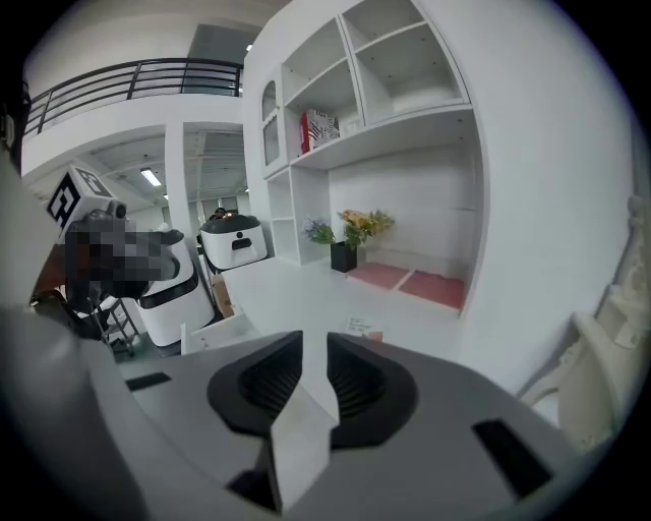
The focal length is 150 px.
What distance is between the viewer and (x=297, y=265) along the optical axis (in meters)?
0.831

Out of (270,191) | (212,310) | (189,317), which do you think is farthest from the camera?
(212,310)

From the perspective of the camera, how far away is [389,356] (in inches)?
2.73

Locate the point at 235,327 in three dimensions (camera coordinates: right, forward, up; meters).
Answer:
(-0.294, 0.489, -0.243)

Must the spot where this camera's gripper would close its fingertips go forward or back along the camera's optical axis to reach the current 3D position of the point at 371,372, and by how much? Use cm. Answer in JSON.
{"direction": "back", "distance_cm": 4.2}

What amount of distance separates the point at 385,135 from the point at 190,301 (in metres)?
1.583

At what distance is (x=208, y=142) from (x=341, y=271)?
3.062 metres

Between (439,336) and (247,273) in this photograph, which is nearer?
(439,336)

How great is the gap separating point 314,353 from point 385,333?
0.167m

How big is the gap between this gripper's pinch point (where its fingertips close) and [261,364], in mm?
46

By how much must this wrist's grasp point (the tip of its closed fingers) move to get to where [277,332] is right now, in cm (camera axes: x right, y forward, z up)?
(-9.5, 25.5, -13.1)

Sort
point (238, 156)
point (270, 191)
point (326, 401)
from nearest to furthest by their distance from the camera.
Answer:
point (326, 401) → point (270, 191) → point (238, 156)

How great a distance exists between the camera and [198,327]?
1.049 metres

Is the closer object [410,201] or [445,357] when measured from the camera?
[445,357]

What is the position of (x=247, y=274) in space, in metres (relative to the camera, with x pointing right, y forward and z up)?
(-0.369, 0.770, -0.077)

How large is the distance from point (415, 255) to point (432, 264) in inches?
3.08

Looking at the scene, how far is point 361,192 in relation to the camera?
698mm

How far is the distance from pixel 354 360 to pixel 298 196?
0.760 metres

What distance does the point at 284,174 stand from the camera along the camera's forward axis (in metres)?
0.759

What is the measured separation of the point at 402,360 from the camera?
6.4cm

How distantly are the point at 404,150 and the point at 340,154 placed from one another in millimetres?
262

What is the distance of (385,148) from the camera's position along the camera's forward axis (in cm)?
48.6

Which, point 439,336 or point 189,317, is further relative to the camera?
point 189,317

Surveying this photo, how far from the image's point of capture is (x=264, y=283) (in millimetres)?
647

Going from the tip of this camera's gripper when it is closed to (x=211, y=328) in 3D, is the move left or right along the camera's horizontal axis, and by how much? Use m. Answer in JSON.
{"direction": "left", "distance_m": 0.354}

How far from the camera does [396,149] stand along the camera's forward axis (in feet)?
1.598

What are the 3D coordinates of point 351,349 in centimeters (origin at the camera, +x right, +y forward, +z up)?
(2.0, 8.1, -5.2)
